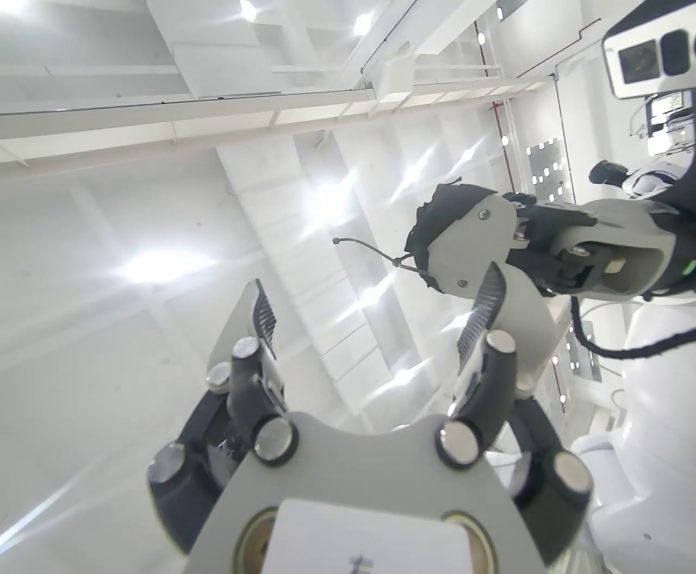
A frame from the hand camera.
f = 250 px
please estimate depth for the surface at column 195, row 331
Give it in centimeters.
Roughly 412.9 cm from the viewpoint.
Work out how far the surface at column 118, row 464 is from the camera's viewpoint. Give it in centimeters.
Roughly 347.1 cm from the viewpoint.
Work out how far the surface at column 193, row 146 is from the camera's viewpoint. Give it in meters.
Depth: 3.909 m.
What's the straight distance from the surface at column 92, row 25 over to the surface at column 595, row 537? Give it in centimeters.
Looks like 553.5 cm.
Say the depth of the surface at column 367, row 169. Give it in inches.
That's 213.6 in.
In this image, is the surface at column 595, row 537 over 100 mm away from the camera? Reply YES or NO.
YES.
